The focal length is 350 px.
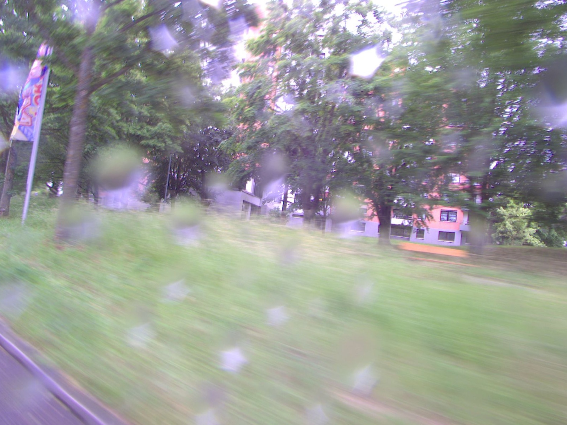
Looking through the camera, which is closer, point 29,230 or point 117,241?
point 117,241

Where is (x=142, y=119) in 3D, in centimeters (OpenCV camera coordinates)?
(-954, -602, 2422)

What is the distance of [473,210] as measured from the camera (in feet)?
54.6

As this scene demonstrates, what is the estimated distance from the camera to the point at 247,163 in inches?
921

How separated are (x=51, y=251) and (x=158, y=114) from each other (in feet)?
11.3

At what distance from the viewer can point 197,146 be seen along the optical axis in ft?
96.8

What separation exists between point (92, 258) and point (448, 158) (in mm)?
13564

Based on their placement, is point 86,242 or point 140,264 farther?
point 86,242

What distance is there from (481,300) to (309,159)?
19.7 m

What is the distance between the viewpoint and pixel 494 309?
13.7 ft

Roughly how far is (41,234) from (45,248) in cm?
299

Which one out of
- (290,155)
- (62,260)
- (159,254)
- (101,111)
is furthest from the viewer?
(290,155)

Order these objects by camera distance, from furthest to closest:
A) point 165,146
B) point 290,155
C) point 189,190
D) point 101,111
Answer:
point 189,190
point 290,155
point 165,146
point 101,111

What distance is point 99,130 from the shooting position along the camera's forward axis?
55.2 ft

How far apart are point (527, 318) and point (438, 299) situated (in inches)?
39.7

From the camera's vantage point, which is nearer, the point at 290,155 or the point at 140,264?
the point at 140,264

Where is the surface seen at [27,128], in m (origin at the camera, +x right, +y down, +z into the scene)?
(-8.40, -2.67, 11.86)

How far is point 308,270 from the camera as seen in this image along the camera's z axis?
5.72 meters

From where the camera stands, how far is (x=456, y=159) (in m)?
14.8

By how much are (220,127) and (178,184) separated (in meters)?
28.8

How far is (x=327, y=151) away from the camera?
18.7m

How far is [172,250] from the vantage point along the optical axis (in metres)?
7.24

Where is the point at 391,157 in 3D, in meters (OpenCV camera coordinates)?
(6.73, -3.31, 21.60)
